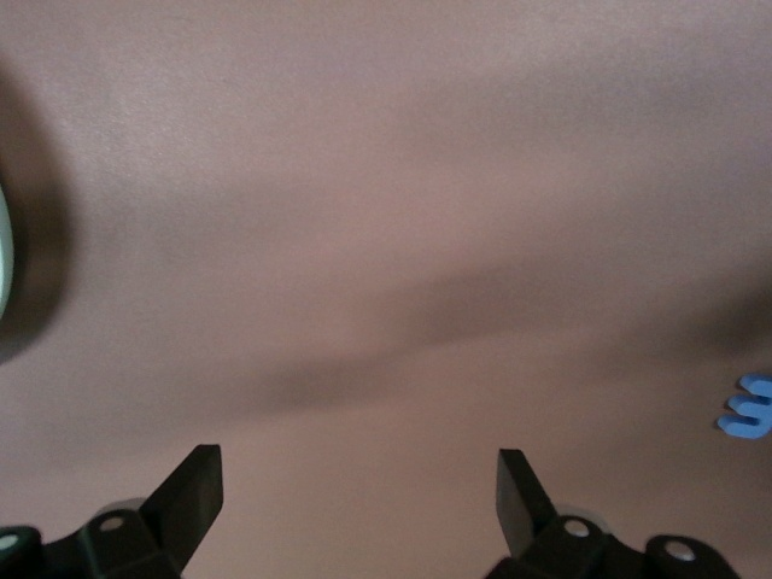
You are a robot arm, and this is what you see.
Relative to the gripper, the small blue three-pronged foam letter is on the right.
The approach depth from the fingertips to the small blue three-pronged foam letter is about 3.7 in.
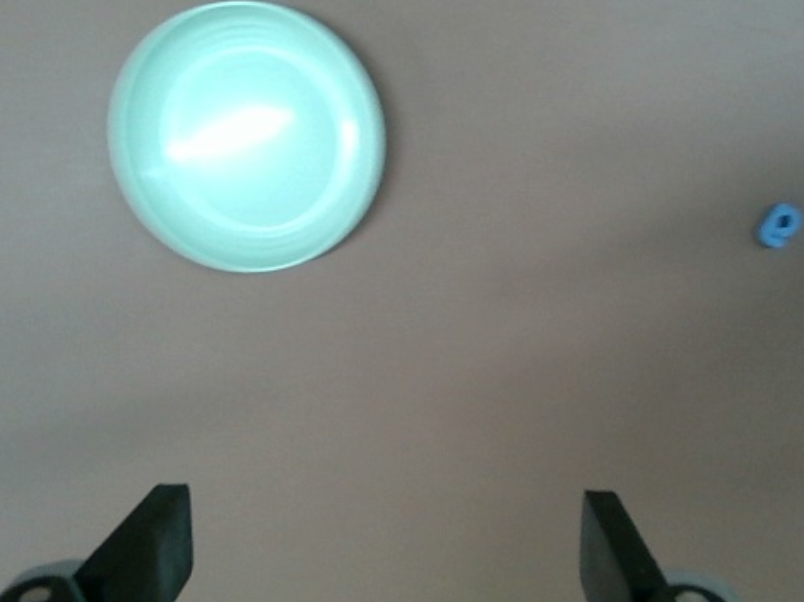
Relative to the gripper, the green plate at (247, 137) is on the left.
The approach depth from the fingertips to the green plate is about 14.3 in.
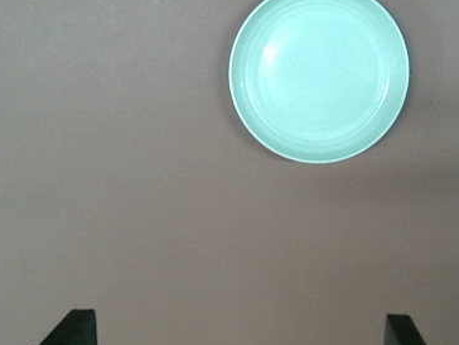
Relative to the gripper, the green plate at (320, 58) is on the right.
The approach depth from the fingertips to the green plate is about 16.1 in.
